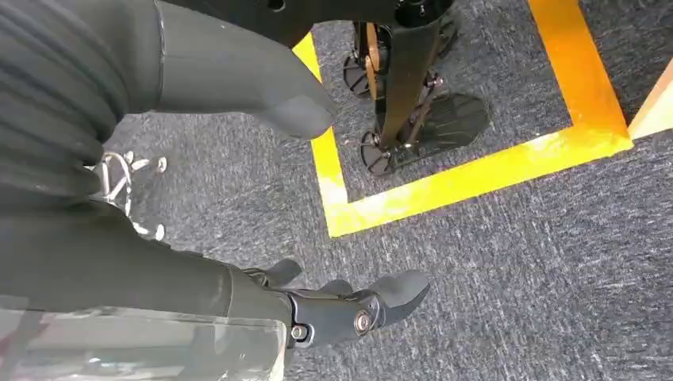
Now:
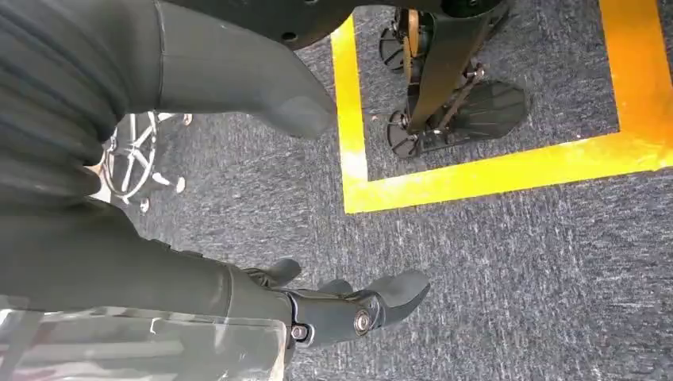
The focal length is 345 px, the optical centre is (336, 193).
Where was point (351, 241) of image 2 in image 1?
[339, 265]
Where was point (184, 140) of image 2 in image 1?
[160, 188]
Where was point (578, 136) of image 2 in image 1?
[538, 134]
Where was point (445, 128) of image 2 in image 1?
[415, 141]
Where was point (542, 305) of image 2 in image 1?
[533, 299]
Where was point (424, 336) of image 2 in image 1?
[425, 349]
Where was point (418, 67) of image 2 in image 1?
[382, 82]
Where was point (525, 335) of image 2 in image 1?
[522, 332]
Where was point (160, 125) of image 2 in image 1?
[134, 176]
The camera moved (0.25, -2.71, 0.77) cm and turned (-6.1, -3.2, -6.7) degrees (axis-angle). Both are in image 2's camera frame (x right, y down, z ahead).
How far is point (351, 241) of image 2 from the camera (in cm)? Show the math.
In image 1: (339, 265)
Lens distortion: small
With the camera's turn undone = (339, 265) rotated by (6.1, 3.2, 6.7) degrees = (352, 228)
Disparity in y = 228 - 241 = -13 px
Pixels from centre = 228 - 193 = 35 px
Depth = (focal length * move down - pixels from centre * move ahead) / disparity = (345 * (-2.71) - 35 * 0.77) / (-13) = (-934.95 - 26.95) / (-13) = -961.9 / (-13) = 74.0 cm
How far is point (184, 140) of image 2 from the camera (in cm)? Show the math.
In image 1: (160, 188)
Lens distortion: small
With the camera's turn undone = (160, 188) rotated by (6.1, 3.2, 6.7) degrees = (186, 133)
Disparity in y = 133 - 140 = -7 px, too small to triangulate
Depth by eye ~ 110.2 cm
